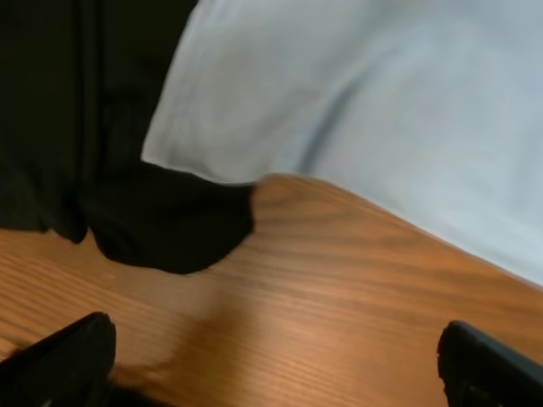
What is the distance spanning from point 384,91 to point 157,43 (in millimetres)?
126

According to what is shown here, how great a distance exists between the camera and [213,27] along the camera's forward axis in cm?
19.2

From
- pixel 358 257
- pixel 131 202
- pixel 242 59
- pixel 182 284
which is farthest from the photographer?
pixel 182 284

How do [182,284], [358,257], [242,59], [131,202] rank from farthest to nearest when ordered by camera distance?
[182,284]
[358,257]
[131,202]
[242,59]

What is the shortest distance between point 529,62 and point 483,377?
188 millimetres

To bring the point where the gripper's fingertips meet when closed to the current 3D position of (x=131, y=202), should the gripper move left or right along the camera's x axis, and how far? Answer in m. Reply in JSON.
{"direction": "left", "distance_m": 0.083}

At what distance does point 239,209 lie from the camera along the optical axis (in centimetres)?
22.5

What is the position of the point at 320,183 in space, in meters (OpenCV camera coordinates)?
(0.030, -0.012, 0.226)

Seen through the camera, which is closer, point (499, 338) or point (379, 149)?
point (379, 149)

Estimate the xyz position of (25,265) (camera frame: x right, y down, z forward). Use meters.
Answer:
(-0.178, 0.045, 0.268)

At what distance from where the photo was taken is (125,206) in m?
0.22

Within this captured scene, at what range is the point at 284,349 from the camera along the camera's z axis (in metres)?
0.27

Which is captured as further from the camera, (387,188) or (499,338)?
(499,338)

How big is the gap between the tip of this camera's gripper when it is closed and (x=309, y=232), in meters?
0.14

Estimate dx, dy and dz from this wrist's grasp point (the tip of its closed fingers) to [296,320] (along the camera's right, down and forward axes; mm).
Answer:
(17, 48, 163)

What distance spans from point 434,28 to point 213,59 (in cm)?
11.9

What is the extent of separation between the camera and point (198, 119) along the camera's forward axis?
0.658ft

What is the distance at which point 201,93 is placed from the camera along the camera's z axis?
19.9 centimetres

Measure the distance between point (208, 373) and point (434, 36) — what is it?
0.27 m

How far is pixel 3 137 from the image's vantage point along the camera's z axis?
0.21m

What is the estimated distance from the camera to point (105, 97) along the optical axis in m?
0.20

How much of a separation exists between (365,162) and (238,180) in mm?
77

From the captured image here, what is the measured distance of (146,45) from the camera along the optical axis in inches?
7.71

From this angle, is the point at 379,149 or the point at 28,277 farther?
the point at 28,277

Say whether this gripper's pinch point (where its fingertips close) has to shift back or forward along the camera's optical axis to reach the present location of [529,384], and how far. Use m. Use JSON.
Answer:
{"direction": "back", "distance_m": 0.033}

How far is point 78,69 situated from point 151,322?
177 mm

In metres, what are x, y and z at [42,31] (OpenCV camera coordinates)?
(-0.119, -0.090, 0.193)
